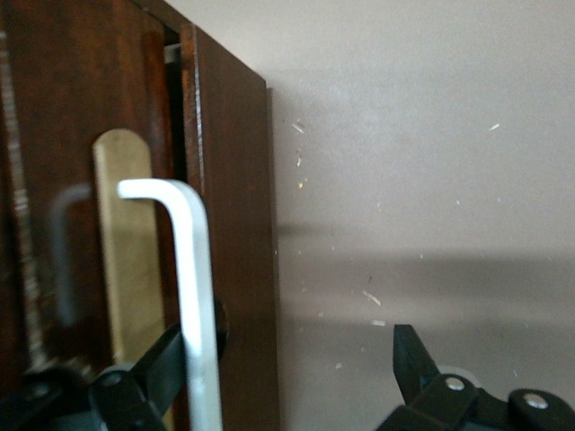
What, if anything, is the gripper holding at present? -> The gripper is not visibly holding anything, as its jaws are open.
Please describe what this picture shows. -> The picture shows a dark brown wooden cabinet or door with a pale curved handle on a tan backing strip, beside a light grey wall with scuff marks, with black gripper parts along the bottom edge.
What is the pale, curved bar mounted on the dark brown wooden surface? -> It appears to be a white handle.
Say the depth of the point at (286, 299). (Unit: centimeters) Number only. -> 30.1
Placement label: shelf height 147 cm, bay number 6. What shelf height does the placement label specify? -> The label specifies a shelf height of 147 cm.
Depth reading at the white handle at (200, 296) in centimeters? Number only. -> 13.9
